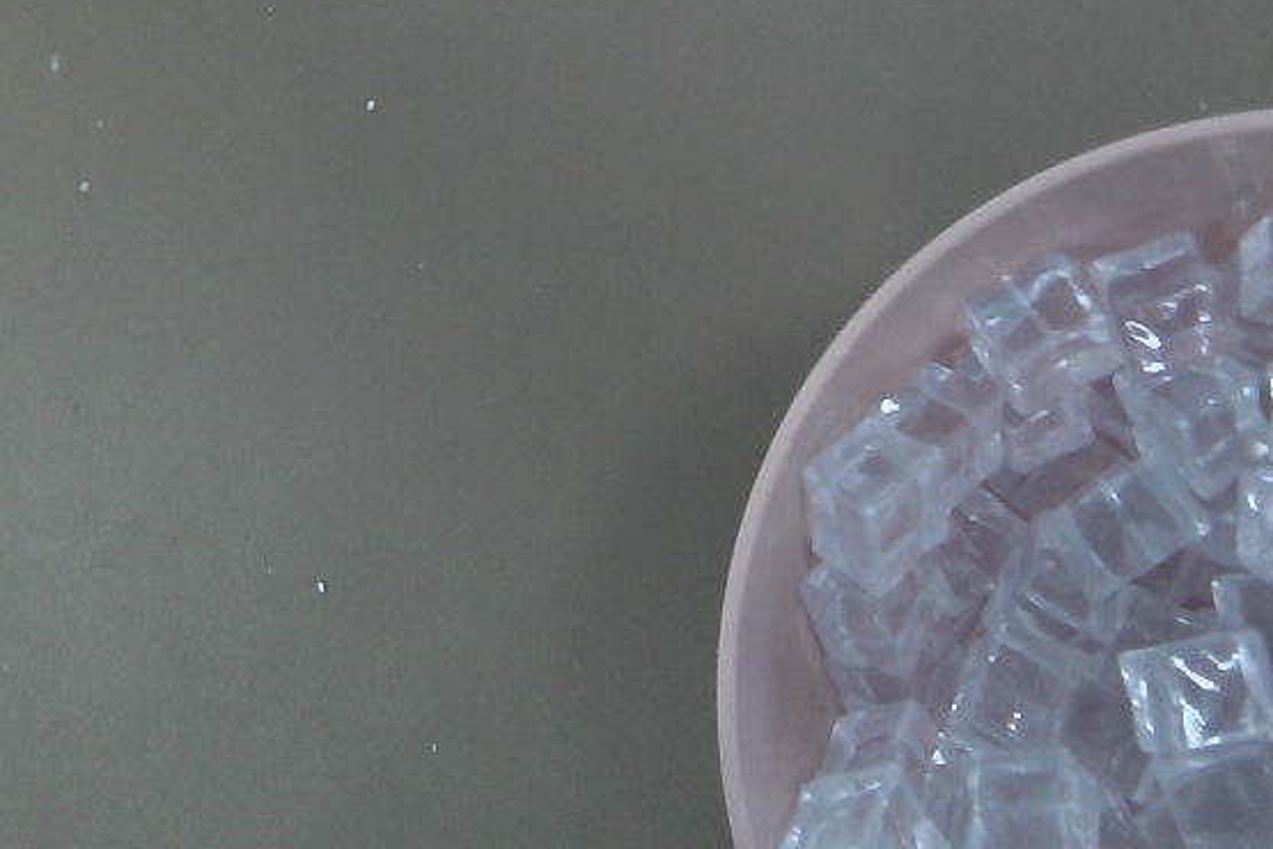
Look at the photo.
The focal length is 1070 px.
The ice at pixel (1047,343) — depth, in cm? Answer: 21.5
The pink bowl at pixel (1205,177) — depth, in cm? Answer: 19.7
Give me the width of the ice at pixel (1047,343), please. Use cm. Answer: 2.6
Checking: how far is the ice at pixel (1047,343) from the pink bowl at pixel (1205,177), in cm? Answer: 4.3
